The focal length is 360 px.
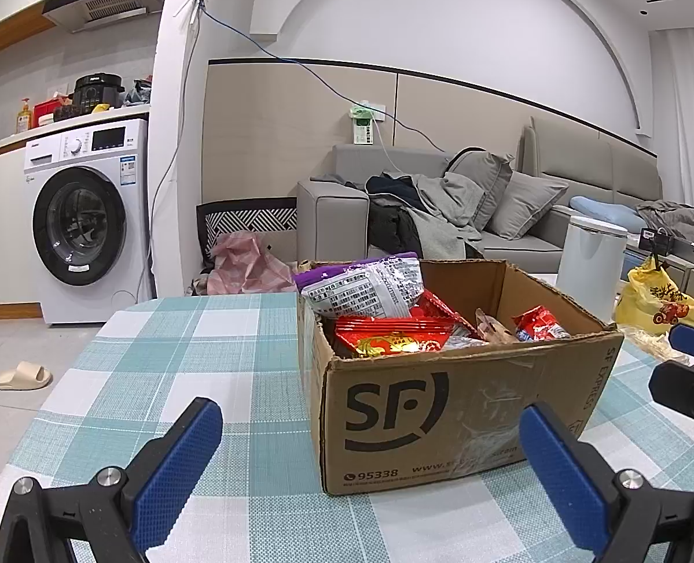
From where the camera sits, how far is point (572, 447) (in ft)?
0.219

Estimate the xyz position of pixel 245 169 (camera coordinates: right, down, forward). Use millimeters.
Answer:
(-546, -601, 1792)

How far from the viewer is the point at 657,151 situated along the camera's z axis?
2.270m

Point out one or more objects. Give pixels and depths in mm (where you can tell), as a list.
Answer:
- yellow bag [657,300]: 582 mm
- washing machine [84,219]: 1208 mm
- white canister [591,268]: 584 mm
- slipper [24,375]
- sofa [517,250]: 1407 mm
- open cardboard box [466,415]: 180 mm

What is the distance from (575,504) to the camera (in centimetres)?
5.6

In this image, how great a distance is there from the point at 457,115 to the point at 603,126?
1461 mm

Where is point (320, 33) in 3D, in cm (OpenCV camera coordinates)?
(-17.1, -139.6, 164.1)

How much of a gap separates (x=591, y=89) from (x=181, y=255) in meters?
3.046

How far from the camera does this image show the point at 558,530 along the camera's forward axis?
0.489ft

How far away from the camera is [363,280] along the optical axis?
0.667 feet

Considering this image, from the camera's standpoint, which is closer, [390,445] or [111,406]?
[390,445]

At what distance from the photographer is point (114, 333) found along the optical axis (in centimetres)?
37.0

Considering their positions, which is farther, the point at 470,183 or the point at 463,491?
the point at 470,183

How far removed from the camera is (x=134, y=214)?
120.4cm

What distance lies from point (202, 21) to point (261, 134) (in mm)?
717

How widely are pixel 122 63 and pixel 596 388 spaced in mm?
2268

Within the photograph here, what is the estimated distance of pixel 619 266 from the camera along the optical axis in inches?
22.45

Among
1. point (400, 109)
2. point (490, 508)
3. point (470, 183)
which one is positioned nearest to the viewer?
point (490, 508)
